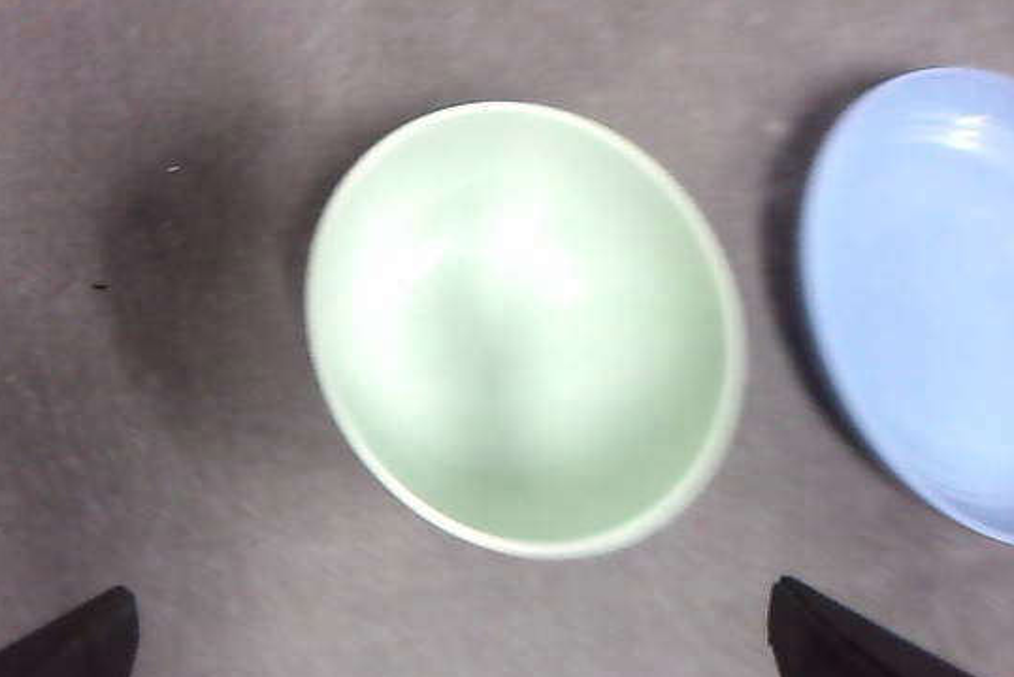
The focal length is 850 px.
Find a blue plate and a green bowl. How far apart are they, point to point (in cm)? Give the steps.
Blue plate: at (950, 287), depth ≈ 36.2 cm
Green bowl: at (523, 327), depth ≈ 31.1 cm
Offset in the image plane ≈ 18.5 cm
Depth offset = 36.2 − 31.1 = 5.1 cm
Straight-line distance = √(offset in the image plane² + depth offset²) = √(18.5² + 5.1²) = 19.2 cm
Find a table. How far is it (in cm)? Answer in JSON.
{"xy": [68, 174], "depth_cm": 27.6}
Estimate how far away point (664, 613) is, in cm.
30.5
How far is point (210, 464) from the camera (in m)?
0.27
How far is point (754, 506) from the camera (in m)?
0.32
